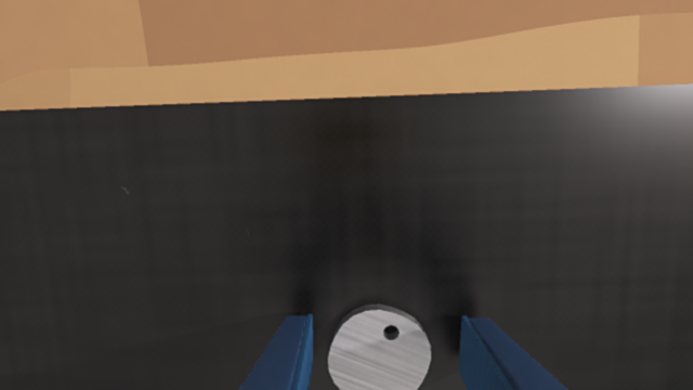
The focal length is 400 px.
Query: Determine whether the key near [378, 350] is positioned at a distance of less than 180 millimetres from the camera.
Result: Yes.
Query: Determine whether the spot at pixel [196, 286] is positioned at a distance of less than 60 millimetres from the camera.
Result: No.
Query: Determine whether the spot at pixel [130, 192] is positioned at a distance of less than 200 millimetres from the camera.
Result: Yes.
Query: Determine whether the spot at pixel [671, 358] is positioned at a distance of less than 70 millimetres from the camera.
Result: No.
Query: Determine whether the spot at pixel [576, 377] is positioned at a distance of less than 200 millimetres from the camera.
Result: Yes.
Query: Determine whether the spot at pixel [498, 27] is positioned at a distance of less than 200 millimetres from the camera.
Result: Yes.
Query: Compute the depth of the spot at pixel [140, 371] in camera coordinates. Give it in millimetres. Tell me briefly.
Result: About 103 millimetres.
Query: Is the gap between the camera and the spot at pixel [78, 56] smaller than 190 millimetres?
Result: Yes.
